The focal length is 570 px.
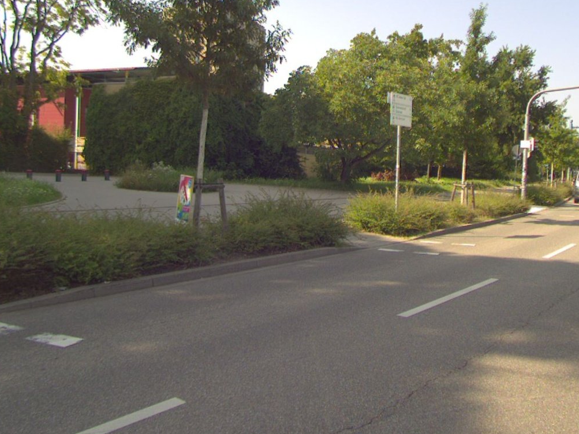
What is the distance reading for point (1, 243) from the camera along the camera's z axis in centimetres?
627

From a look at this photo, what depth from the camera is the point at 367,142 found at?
105 ft

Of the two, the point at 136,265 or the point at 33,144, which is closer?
the point at 136,265

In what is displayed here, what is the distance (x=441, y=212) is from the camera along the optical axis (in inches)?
597

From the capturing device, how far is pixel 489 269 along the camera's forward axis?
30.3 ft

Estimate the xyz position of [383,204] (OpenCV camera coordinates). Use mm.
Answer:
(2304, -302, 14069)

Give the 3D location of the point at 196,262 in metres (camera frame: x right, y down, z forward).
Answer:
(-1.34, 0.63, 8.31)

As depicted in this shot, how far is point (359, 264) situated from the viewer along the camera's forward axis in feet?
30.4

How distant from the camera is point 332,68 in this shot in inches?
1058

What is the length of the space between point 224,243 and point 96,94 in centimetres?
2897

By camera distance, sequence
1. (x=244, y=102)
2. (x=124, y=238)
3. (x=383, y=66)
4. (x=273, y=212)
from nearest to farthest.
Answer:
(x=124, y=238), (x=273, y=212), (x=383, y=66), (x=244, y=102)

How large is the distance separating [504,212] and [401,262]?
13235 mm

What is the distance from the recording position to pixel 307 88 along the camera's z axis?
2669 centimetres

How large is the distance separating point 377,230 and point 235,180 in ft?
61.5

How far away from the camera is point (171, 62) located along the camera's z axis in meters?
8.40

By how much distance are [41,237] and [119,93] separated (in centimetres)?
3006

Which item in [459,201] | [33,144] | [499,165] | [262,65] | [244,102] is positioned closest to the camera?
[262,65]

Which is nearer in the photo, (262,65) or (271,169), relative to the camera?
(262,65)

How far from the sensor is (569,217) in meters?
20.8

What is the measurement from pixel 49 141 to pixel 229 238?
36.8 metres

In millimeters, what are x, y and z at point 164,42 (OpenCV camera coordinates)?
(-1760, -2363, 7915)

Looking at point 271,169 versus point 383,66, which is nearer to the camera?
point 383,66

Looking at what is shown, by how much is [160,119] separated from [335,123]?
484 inches
